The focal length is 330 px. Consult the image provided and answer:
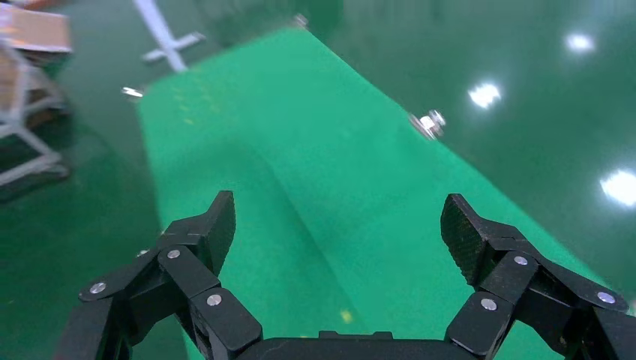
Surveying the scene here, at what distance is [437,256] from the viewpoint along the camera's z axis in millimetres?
527

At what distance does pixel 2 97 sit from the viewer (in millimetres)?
1309

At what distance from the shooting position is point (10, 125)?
129.6 cm
